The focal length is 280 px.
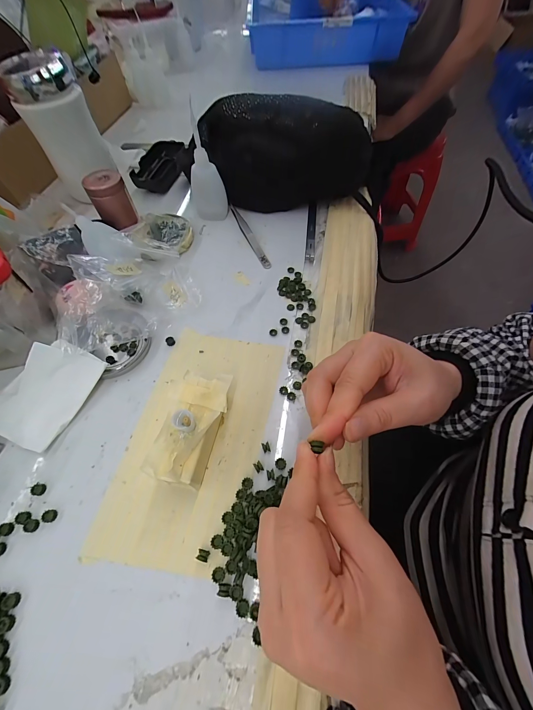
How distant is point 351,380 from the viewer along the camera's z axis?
0.572 ft

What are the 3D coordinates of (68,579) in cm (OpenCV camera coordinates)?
(-13.6, 15.5, 19.4)

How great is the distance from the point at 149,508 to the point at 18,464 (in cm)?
12.1

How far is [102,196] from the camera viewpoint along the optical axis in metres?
0.33

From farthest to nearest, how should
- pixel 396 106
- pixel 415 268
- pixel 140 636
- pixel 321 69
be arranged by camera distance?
pixel 415 268 → pixel 396 106 → pixel 321 69 → pixel 140 636

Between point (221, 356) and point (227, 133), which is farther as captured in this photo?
point (227, 133)

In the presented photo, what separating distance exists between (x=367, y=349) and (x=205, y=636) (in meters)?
0.21

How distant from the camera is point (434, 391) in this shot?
18.3 centimetres

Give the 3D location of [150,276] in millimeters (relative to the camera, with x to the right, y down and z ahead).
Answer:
(-132, -89, 319)

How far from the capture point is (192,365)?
0.903 feet

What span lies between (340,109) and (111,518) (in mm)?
453

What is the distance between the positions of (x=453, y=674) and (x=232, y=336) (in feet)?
0.90

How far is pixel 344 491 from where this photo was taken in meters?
0.15

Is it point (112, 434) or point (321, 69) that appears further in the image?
point (321, 69)

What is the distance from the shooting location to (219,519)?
0.687 ft

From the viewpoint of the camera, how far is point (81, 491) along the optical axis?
22.2cm

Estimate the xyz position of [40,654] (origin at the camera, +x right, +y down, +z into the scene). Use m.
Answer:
(-0.142, 0.188, 0.176)

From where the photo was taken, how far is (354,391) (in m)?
0.17

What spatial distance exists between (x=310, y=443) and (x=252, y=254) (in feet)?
0.86

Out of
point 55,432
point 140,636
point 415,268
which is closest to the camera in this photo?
point 140,636

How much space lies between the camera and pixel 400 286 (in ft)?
4.96

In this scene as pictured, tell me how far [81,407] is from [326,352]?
0.23m

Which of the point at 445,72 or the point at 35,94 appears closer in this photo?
the point at 35,94
